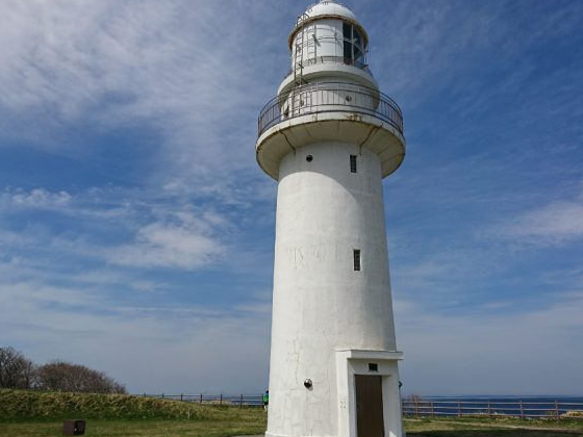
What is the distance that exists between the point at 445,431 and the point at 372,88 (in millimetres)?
13545

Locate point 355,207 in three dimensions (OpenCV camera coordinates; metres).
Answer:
(2.04, -0.35, 14.95)

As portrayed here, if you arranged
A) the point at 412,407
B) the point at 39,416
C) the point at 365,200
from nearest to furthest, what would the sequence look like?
the point at 365,200, the point at 39,416, the point at 412,407

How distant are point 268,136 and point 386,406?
30.0 feet

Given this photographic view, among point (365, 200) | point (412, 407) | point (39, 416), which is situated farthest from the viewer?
point (412, 407)

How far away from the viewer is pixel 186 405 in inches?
1097

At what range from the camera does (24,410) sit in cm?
2465

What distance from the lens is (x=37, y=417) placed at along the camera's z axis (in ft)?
79.5

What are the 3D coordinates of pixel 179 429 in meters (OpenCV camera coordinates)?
(-4.73, 8.94, 19.99)

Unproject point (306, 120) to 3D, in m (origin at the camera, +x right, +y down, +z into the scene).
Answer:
(0.48, -3.06, 14.80)

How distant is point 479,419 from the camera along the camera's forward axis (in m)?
23.9

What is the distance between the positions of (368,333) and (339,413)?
94.6 inches

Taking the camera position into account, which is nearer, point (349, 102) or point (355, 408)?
point (355, 408)

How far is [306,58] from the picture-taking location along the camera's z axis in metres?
16.7

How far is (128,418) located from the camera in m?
25.2

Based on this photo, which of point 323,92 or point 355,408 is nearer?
point 355,408

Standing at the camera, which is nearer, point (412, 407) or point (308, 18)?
point (308, 18)

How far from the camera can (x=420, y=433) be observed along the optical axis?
18.0 metres

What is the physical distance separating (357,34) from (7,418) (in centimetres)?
2421

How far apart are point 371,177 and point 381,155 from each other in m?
1.33

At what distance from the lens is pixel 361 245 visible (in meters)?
14.6

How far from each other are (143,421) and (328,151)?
17.4 metres

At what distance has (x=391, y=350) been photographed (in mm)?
14192
